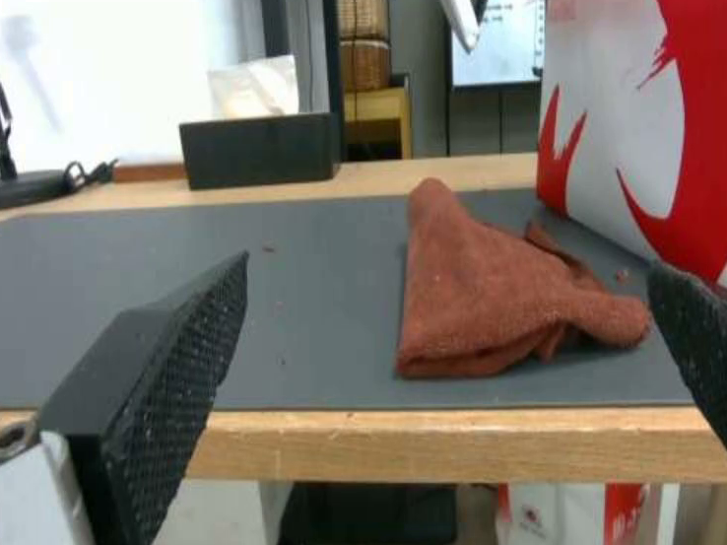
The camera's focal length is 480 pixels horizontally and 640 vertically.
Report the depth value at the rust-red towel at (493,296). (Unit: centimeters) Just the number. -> 24.9
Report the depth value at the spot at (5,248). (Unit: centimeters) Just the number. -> 56.9
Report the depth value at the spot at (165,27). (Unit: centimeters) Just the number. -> 86.6
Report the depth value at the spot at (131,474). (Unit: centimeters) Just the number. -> 7.5
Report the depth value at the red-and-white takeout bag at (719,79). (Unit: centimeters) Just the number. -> 25.8
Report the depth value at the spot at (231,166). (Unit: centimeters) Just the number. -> 77.6
